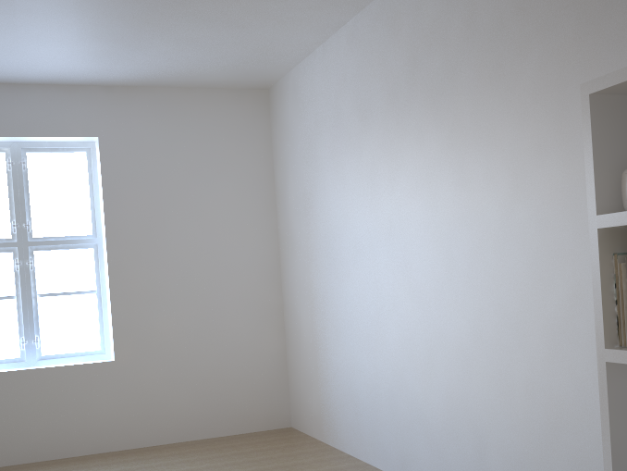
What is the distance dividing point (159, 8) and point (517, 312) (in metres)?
2.68

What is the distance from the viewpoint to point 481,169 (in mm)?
3764

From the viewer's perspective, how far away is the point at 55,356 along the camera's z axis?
6.37m

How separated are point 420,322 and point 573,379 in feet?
4.36

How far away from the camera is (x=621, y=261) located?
8.10 feet

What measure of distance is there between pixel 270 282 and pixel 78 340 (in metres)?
1.58

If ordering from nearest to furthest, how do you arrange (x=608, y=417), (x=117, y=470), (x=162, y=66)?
(x=608, y=417) < (x=117, y=470) < (x=162, y=66)

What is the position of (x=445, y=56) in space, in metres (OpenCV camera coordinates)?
(0.64, -0.87, 4.05)

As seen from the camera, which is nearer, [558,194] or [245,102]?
[558,194]

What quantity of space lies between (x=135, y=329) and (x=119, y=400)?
1.80 feet

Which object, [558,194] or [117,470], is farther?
[117,470]

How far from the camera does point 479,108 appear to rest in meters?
3.76

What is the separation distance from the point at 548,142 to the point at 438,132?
3.04ft

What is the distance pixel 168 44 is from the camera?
5454 mm

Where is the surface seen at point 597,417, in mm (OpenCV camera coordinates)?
(1079, 689, 3030)

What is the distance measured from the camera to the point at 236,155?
22.1 ft

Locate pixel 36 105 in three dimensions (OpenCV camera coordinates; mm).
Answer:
(-2049, -953, 6256)

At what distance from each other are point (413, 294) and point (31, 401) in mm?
3209

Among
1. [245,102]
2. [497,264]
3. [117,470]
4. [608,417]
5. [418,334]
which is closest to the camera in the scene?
[608,417]

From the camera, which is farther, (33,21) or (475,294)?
(33,21)

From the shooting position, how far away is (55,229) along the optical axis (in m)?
6.47

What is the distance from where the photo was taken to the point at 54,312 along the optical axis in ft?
21.1

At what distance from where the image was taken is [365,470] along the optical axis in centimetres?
501
